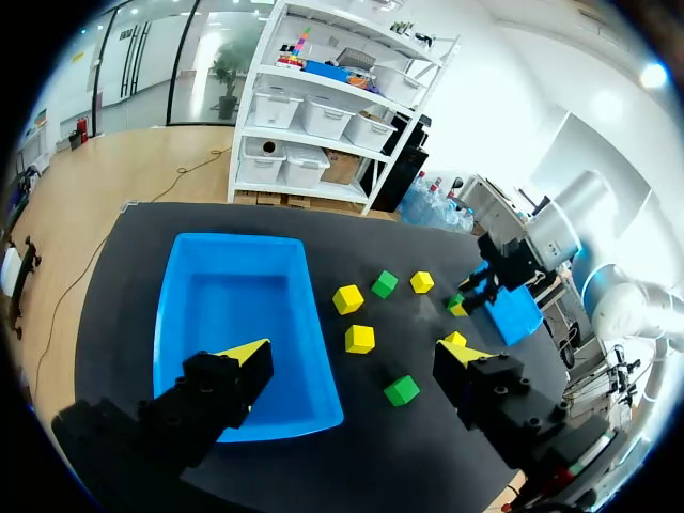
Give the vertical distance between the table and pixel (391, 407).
around 0.0 centimetres
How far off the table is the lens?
around 27.4 centimetres
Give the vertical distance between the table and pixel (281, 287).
around 0.0 centimetres
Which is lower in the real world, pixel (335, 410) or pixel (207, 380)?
pixel (335, 410)
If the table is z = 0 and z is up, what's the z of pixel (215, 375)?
around 18.6 centimetres
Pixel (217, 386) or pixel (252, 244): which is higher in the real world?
pixel (217, 386)
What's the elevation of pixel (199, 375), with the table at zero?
around 18.3 centimetres
